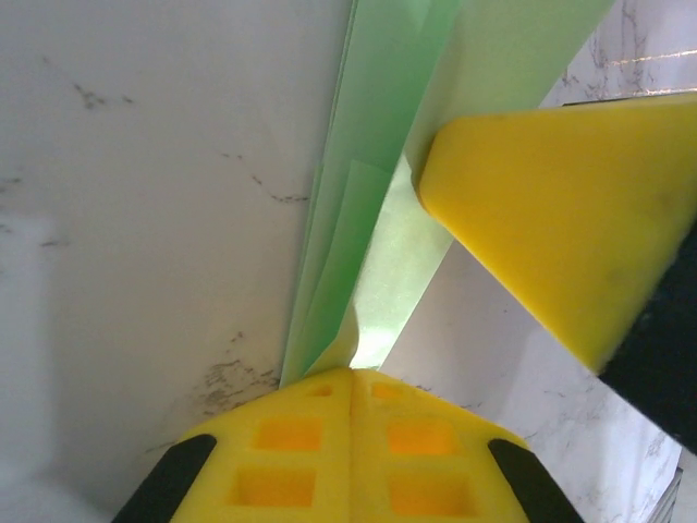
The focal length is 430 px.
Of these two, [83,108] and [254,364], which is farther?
[254,364]

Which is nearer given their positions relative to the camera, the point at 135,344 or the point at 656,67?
the point at 135,344

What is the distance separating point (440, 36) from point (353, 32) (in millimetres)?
23

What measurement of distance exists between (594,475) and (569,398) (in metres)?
0.098

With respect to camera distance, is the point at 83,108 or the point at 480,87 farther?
the point at 480,87

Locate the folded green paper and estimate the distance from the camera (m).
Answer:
[376,185], 0.088 m

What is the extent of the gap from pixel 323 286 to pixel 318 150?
0.026 m

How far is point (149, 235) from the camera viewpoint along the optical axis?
0.061 m

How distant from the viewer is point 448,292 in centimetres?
11.3

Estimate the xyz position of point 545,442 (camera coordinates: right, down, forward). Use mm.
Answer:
(87, 80, 185)

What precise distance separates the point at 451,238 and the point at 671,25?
0.164 metres

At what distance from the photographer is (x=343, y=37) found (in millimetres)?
76

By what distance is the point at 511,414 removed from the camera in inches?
6.11

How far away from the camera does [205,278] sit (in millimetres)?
68

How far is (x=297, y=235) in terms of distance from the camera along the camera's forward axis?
0.078 m

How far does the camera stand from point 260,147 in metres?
0.070

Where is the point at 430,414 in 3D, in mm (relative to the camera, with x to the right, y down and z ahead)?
(14, 25, 70)

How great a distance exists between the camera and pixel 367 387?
0.080 meters
